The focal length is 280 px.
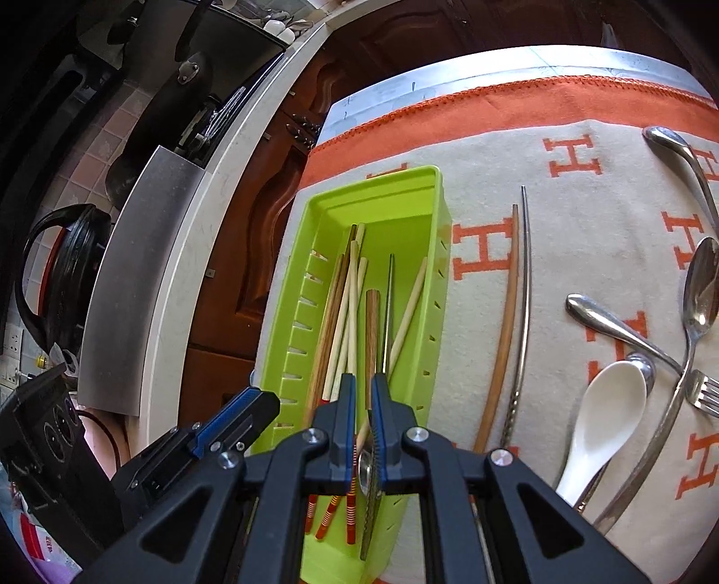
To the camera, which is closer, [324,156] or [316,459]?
[316,459]

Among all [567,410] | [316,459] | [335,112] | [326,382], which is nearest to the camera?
[316,459]

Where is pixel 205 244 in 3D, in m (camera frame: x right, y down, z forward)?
(-0.181, -0.076, 0.278)

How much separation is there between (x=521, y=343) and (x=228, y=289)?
1.077 feet

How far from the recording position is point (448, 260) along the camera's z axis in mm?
180

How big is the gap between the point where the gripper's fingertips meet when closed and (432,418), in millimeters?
63

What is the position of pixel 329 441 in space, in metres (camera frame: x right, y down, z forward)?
(-0.010, 0.042, 0.080)

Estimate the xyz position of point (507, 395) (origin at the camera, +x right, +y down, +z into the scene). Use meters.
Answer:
(0.086, 0.050, 0.139)

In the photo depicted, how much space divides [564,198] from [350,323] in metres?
0.19

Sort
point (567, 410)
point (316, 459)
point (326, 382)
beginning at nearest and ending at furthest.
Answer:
point (316, 459), point (567, 410), point (326, 382)

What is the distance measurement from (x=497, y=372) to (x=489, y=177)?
0.15 m

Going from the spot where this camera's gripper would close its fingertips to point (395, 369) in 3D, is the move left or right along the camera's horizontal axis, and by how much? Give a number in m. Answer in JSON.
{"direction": "right", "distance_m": 0.023}

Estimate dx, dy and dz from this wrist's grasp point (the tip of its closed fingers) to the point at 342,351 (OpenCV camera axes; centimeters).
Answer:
(-1.5, -0.5, 7.7)

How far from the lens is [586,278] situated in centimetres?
12.6

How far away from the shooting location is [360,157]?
270mm

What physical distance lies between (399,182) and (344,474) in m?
0.18

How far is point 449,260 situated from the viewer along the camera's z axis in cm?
18.3

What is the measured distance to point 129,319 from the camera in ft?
0.80

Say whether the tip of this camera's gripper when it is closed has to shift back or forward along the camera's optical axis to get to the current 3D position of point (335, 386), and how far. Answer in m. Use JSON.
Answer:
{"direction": "forward", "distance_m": 0.071}

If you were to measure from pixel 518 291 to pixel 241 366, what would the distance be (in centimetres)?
33.5

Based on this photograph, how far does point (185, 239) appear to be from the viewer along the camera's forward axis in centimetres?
25.8

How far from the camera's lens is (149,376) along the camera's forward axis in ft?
0.75

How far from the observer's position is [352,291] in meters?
0.21

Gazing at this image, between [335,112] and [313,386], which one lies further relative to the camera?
[335,112]

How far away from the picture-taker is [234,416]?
0.444 feet

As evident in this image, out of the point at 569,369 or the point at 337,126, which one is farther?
the point at 337,126

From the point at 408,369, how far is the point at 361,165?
0.22 meters
